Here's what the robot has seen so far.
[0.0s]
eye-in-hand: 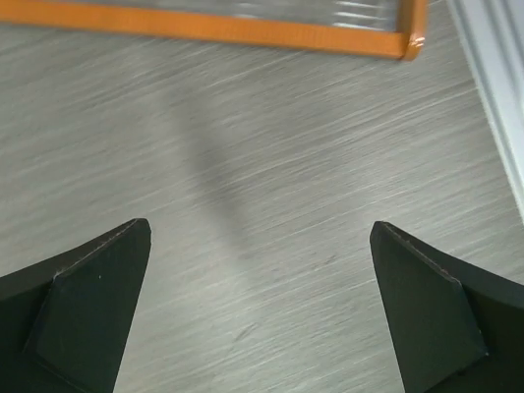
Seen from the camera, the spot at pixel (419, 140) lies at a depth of 0.36 meters.
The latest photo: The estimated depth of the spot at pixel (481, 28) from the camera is 0.35 meters.
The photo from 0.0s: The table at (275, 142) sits 0.35 meters from the camera.
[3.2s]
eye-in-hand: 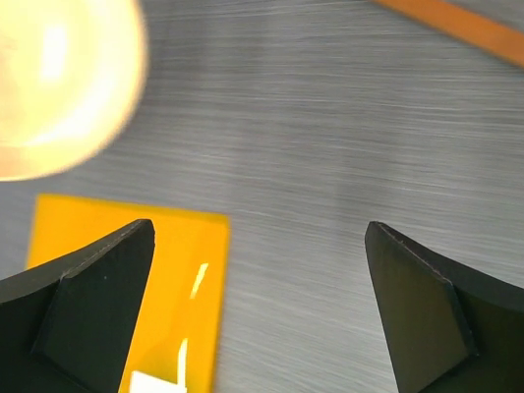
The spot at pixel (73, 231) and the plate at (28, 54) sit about 0.30 meters from each other.
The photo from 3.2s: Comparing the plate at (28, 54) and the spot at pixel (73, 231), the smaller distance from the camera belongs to the plate at (28, 54).
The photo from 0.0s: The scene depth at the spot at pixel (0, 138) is 0.34 meters.
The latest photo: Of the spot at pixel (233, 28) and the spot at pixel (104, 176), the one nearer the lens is the spot at pixel (233, 28).
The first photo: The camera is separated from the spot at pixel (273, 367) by 0.37 meters.
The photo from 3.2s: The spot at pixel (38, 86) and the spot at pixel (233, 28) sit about 0.22 meters from each other.
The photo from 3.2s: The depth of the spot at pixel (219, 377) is 0.41 meters.
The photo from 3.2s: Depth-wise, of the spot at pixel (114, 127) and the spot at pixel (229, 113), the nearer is the spot at pixel (114, 127).
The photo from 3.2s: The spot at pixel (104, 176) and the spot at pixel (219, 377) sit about 0.28 meters from each other.
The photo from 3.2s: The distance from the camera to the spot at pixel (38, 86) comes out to 0.26 meters.
